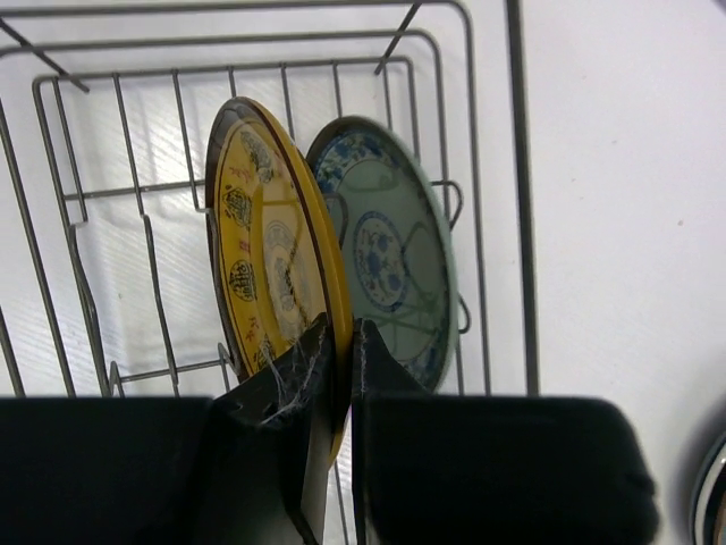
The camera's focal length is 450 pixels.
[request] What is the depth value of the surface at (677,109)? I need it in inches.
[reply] 13.5 inches from the camera.
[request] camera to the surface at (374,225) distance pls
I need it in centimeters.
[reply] Roughly 19.8 centimeters from the viewpoint.
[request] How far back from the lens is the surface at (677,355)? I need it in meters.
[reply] That's 0.380 meters.
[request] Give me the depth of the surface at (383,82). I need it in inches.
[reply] The depth is 11.5 inches.
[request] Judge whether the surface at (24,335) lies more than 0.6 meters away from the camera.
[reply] no
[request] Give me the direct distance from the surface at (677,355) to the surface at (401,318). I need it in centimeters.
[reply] Around 31.9 centimeters, point to point.
